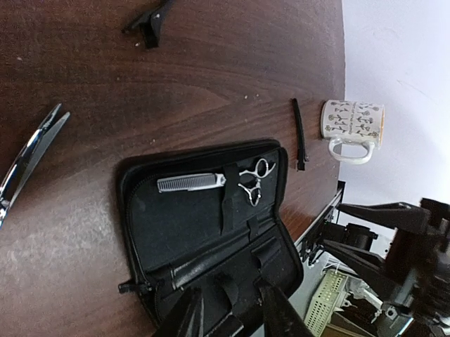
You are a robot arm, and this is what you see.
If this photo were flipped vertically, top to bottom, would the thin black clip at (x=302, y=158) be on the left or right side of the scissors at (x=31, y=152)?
right

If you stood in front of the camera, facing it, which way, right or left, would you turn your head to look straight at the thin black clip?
left

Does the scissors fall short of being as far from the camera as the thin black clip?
yes

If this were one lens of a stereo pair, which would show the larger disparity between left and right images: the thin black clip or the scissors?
the scissors

